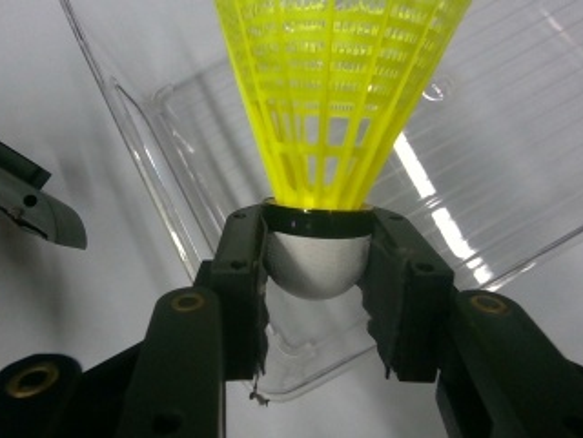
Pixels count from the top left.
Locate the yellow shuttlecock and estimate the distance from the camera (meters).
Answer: (339, 90), 0.07 m
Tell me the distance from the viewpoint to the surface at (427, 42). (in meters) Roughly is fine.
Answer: 0.07
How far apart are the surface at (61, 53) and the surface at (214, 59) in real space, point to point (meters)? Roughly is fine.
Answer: 0.09
